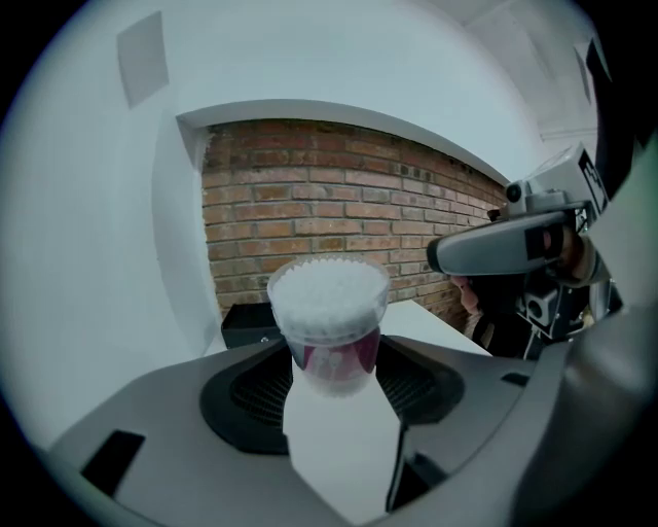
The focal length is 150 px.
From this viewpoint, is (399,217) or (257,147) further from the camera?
(399,217)

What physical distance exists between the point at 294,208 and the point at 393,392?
0.503 metres

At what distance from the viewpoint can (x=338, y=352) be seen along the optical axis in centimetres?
6.5

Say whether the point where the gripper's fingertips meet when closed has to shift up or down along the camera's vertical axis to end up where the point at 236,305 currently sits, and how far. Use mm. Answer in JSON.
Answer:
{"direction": "down", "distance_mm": 95}

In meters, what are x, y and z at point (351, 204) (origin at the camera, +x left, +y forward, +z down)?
(-0.074, 0.518, -0.204)

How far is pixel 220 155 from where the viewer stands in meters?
0.379

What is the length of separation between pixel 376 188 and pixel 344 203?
0.456 feet

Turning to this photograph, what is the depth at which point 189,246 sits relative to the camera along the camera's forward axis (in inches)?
14.21

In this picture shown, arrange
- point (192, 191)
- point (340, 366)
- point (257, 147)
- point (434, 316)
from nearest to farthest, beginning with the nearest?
1. point (340, 366)
2. point (192, 191)
3. point (257, 147)
4. point (434, 316)

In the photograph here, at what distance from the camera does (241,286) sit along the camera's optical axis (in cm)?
49.2

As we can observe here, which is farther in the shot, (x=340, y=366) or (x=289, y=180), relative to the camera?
(x=289, y=180)

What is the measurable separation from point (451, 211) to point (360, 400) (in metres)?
0.855

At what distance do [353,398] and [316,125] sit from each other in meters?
0.777

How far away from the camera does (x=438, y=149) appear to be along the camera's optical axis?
480 millimetres

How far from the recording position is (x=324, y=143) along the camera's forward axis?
0.447 m

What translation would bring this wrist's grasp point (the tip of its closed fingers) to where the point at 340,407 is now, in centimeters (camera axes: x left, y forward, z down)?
(-1.4, 13.5, 23.7)

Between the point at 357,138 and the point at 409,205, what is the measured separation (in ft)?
1.078

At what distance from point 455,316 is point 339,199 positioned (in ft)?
3.414

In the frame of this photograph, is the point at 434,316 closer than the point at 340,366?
No

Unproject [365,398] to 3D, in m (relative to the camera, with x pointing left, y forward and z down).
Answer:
(-0.075, 0.260, 0.286)

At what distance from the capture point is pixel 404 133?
415 millimetres

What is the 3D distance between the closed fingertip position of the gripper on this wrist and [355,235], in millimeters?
473

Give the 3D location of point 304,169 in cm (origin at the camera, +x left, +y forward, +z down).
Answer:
(8.1, 45.7, -30.5)

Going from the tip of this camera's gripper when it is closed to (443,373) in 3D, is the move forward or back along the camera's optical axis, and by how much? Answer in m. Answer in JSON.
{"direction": "back", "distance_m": 0.068}

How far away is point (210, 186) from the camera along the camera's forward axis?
39.6cm

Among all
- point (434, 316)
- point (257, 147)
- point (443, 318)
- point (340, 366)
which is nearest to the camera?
point (340, 366)

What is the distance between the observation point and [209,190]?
0.399 m
